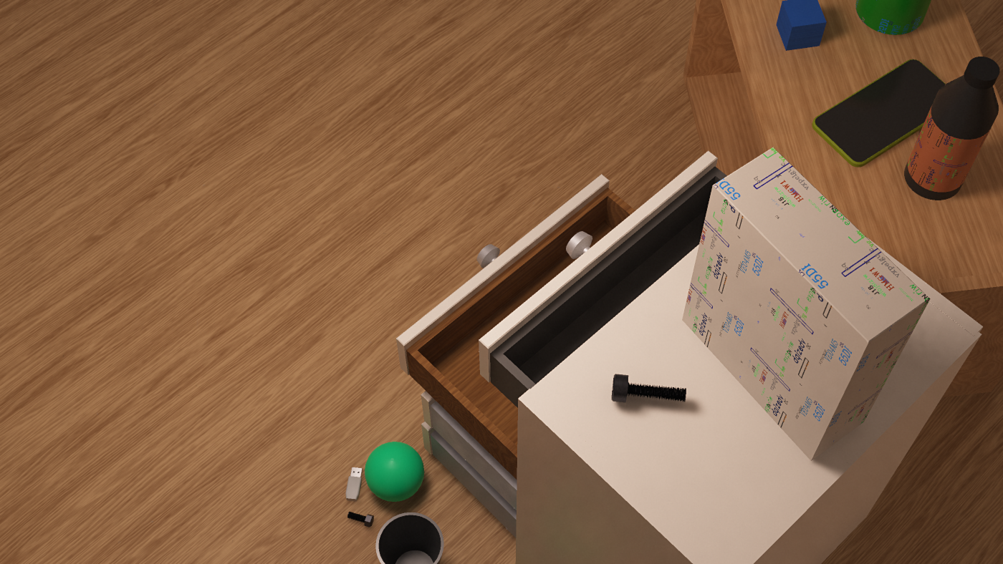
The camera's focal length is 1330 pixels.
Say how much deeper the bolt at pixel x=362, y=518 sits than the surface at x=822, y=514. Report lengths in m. 0.33 m
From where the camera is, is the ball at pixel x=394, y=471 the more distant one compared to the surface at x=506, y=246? Nope
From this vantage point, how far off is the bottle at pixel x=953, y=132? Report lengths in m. 1.31 m
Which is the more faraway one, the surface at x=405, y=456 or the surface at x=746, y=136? The surface at x=746, y=136
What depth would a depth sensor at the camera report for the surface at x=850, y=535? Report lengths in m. 1.48 m
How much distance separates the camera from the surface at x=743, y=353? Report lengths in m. 1.07 m
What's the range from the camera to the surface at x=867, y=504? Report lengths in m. 1.40 m
